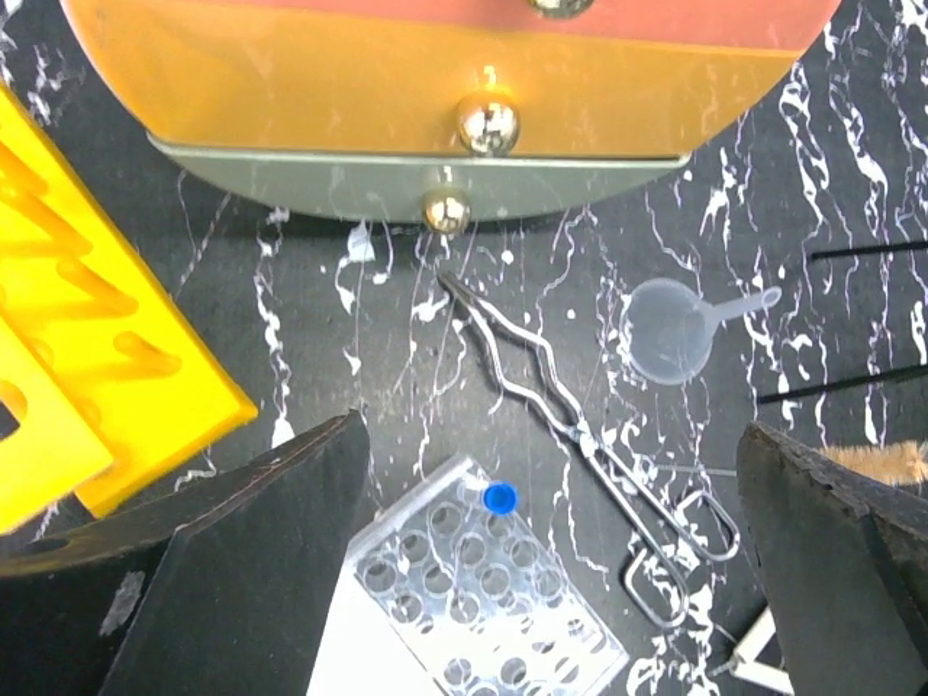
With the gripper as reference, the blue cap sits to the left.
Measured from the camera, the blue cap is 25.3 cm away.
